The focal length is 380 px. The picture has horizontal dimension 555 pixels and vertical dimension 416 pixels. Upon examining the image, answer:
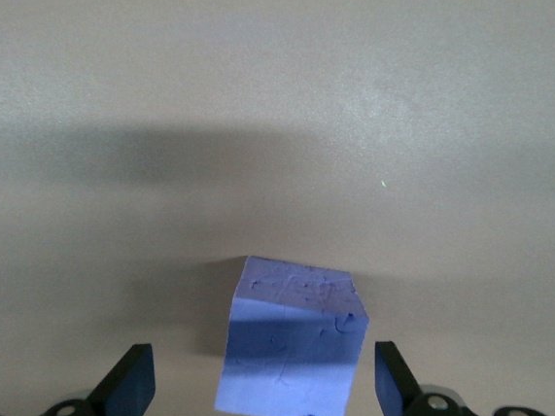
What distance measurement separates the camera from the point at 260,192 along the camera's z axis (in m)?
0.211

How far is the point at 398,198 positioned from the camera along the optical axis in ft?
0.686

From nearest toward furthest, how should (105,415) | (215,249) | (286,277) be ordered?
(105,415) < (286,277) < (215,249)

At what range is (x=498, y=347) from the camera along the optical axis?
0.225m

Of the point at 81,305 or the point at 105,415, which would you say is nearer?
the point at 105,415

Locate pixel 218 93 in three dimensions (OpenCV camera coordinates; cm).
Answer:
(-3.1, -6.1, 20.1)

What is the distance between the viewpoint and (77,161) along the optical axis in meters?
0.210

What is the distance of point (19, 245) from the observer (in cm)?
22.0

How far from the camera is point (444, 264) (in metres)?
0.216

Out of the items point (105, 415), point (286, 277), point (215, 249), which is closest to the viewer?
point (105, 415)

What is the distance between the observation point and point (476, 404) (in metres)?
0.233

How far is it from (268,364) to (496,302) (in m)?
0.145

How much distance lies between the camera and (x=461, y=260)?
0.705 feet

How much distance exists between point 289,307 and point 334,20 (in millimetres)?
145

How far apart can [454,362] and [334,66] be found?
190 millimetres

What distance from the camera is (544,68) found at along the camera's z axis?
193mm

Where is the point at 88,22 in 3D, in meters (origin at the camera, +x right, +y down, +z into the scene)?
(-0.097, -0.095, 0.196)

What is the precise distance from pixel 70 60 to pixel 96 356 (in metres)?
0.172

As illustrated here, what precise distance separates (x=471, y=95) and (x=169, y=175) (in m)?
0.169

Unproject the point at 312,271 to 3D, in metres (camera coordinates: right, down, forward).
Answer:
(0.020, 0.036, 0.210)

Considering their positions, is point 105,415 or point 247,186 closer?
point 105,415

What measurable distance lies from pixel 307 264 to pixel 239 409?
0.083 m

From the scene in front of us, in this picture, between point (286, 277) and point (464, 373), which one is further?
point (464, 373)
